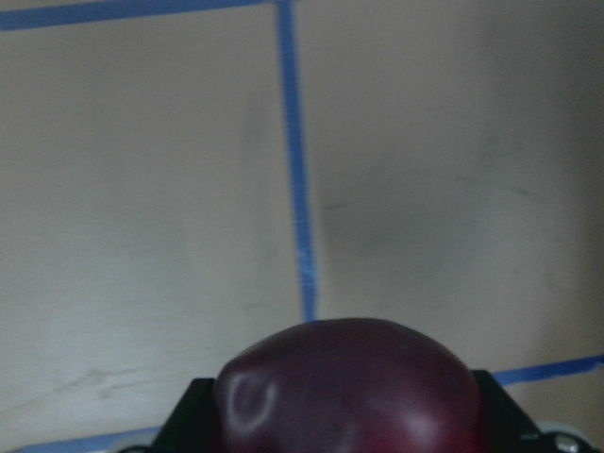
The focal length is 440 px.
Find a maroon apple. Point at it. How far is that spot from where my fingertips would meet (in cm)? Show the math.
Where the fingertips would meet: at (337, 387), depth: about 16.0 cm
Maroon apple: at (336, 386), depth: about 13.2 cm
Forward = object depth - fingertip depth = 13.2 - 16.0 = -2.8 cm
Right of the fingertips: about -0.2 cm
Down from the fingertips: about -1.1 cm
Total distance = sqrt(forward^2 + right^2 + down^2) = sqrt((-2.8)^2 + (-0.2)^2 + (-1.1)^2) = 3.0 cm
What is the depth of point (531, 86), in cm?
25.2
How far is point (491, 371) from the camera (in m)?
0.270
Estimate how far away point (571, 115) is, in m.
0.255
